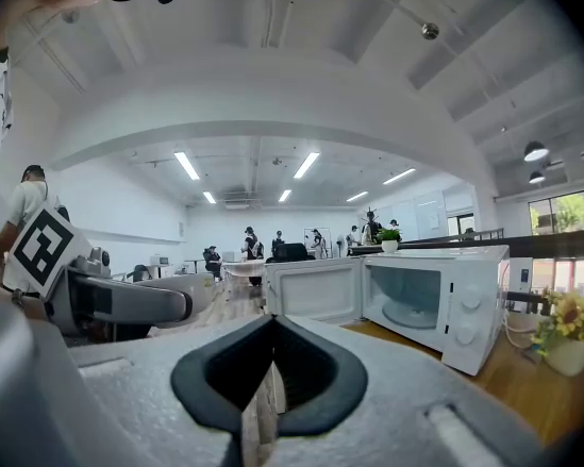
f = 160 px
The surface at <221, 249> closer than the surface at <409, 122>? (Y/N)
N

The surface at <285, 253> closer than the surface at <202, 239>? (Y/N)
Y

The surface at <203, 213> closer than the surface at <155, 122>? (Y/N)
N

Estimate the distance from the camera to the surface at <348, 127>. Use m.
Somewhere near 1.49 m.

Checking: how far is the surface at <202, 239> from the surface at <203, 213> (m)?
Just about 0.89 m.

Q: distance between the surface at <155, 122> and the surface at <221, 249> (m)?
I get 4.25 m.

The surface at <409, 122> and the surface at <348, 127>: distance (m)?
About 1.26 m apart.

